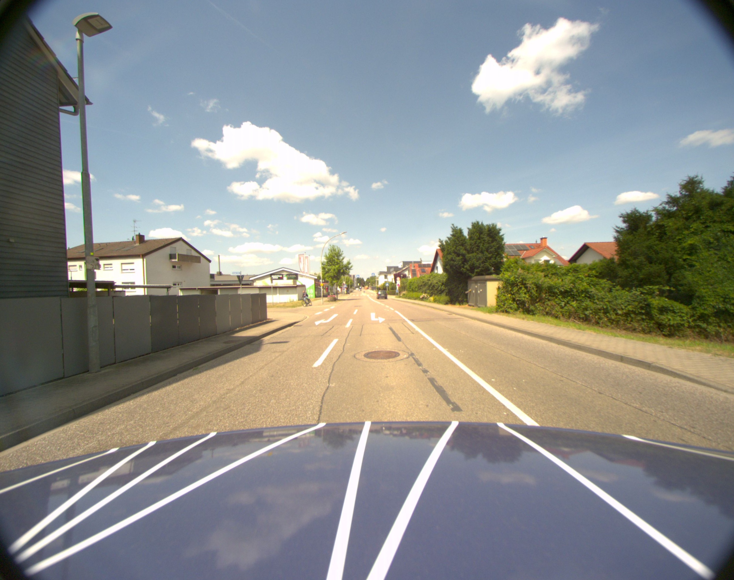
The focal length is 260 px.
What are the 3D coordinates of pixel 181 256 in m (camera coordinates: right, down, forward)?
(-28.87, -5.58, 39.73)

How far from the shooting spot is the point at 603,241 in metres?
38.0

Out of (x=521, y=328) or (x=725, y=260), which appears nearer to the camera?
(x=521, y=328)

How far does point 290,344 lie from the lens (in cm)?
843

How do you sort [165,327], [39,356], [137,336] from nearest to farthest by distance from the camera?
[39,356] < [137,336] < [165,327]

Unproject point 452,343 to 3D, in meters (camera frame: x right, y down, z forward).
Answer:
(2.58, 1.54, 7.87)

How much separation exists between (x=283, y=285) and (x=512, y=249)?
1363 inches

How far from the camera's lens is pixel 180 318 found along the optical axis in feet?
24.2

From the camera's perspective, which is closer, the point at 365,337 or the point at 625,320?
the point at 365,337

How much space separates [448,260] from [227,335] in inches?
625

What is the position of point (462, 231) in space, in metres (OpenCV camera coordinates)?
(7.00, -4.59, 19.21)

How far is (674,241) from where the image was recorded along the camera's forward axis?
1261 centimetres

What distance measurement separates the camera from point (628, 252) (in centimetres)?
1401

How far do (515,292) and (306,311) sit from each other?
15.1 metres

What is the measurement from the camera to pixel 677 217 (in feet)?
43.2

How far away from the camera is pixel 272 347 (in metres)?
8.13

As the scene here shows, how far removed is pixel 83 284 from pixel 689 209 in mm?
22952

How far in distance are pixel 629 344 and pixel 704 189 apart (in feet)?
58.2

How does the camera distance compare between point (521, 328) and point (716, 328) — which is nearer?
point (521, 328)

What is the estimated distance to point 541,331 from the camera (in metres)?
8.96

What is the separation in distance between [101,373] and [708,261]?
22.2m

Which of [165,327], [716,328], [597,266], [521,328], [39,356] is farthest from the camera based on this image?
[597,266]

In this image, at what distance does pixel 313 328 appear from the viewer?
12.1 meters
